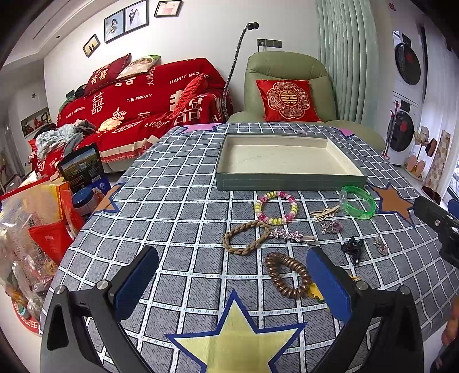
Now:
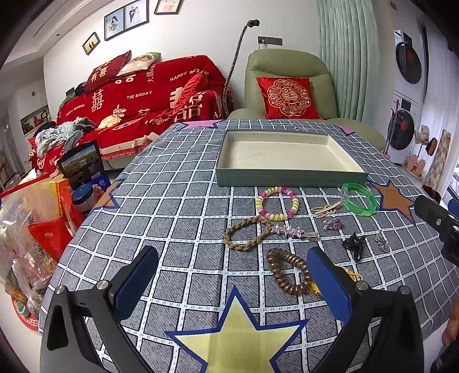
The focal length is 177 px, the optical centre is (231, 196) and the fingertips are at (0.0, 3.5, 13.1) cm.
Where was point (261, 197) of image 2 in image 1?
[260, 201]
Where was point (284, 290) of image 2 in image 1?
[283, 293]
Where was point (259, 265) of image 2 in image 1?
[257, 269]
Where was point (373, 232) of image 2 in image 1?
[372, 236]
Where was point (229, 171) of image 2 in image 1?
[229, 175]
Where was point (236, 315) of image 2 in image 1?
[235, 318]
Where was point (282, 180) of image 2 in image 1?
[281, 184]
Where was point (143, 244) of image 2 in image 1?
[143, 248]
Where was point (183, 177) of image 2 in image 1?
[183, 181]
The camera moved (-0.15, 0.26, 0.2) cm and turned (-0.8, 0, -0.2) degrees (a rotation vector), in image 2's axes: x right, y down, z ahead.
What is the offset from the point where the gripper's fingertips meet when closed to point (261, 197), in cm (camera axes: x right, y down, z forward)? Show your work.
Same point in image 1: (260, 201)
Lens distortion: small
With the camera's turn undone = (260, 201) rotated by (0.8, 0, 0.2) degrees = (260, 199)
Disparity in y = 199 − 197 = 2 px, too small to triangulate
Depth by eye ≈ 26.1 cm
Right of the camera = (x − centre x) × depth / focal length = (261 − 231) × 26.1 / 177 = 4.4 cm
Down from the camera = (y − centre y) × depth / focal length = (197 − 196) × 26.1 / 177 = 0.1 cm
Offset = (right, down, depth) − fingertips = (4.4, 0.1, 26.1) − (0.0, 3.5, 13.1) = (4.4, -3.4, 13.0) cm
Between the fingers? no
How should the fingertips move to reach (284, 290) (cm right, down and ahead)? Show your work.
Same point in image 1: (283, 293)
Lens distortion: too large to triangulate
Depth by eye ≈ 15.5 cm
Right of the camera ≈ 5.4 cm
Down from the camera ≈ 9.5 cm
Offset = (right, down, depth) − fingertips = (5.4, 9.5, 15.5) − (0.0, 3.5, 13.1) = (5.4, 6.0, 2.4) cm
Between the fingers? no
